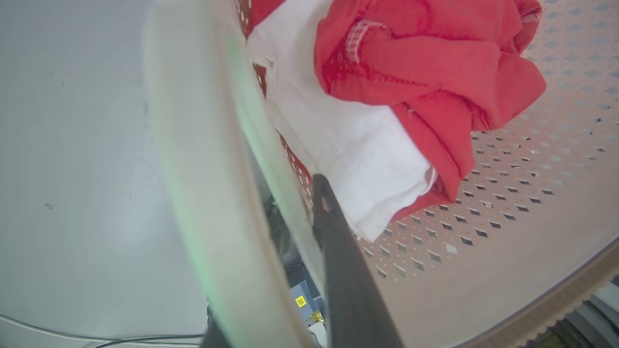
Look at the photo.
**Question:** point x=102, y=91 further than 700mm from cam
**Answer:** Nope

**Question:** need distance point x=102, y=91 to point x=69, y=147
(Unit: mm) Digits only.
**Answer:** 109

**Question:** Can you tell how far point x=69, y=147 is from the camera? (Unit: mm) Digits only.
**Answer:** 357

**Question:** Let me check the distance from point x=98, y=121 to point x=98, y=135. (Unit: mm) Digits only.
**Answer:** 22

**Question:** Please estimate how far point x=125, y=116 lies from point x=129, y=26. (Unit: mm) Digits only.
**Answer:** 130

